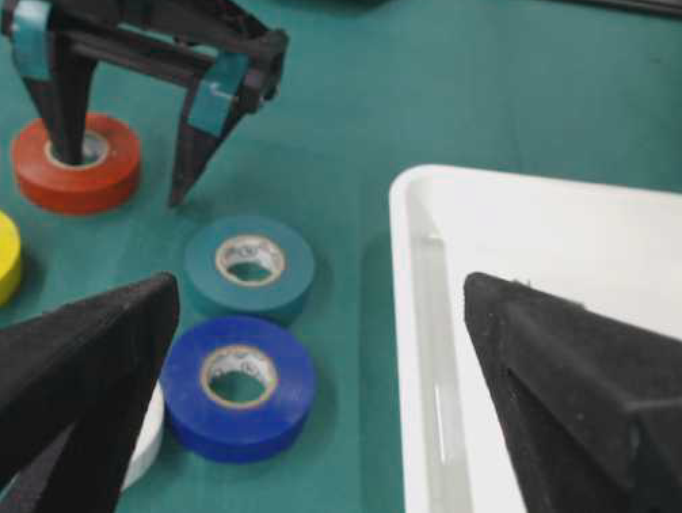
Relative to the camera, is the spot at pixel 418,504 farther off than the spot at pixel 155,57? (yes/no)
no
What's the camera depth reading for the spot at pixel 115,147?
51.1 cm
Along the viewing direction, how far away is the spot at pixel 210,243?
47.4 cm
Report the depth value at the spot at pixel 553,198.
51.2 cm
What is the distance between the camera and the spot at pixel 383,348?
46.2 cm
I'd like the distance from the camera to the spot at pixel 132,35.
44.5 cm
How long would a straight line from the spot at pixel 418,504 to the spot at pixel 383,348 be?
11.7 cm
